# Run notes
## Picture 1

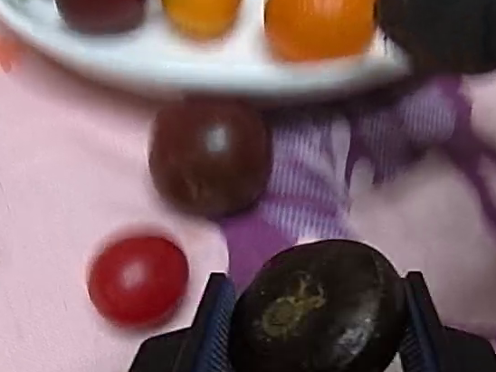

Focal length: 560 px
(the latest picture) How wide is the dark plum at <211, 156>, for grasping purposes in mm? 39 mm.
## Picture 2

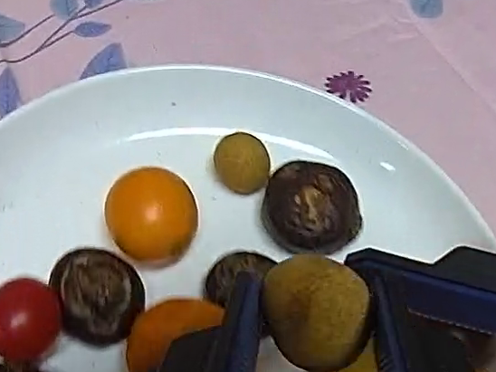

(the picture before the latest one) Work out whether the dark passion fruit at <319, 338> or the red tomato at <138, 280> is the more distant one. The red tomato.
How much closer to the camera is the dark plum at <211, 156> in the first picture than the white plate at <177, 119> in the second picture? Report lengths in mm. 96 mm.
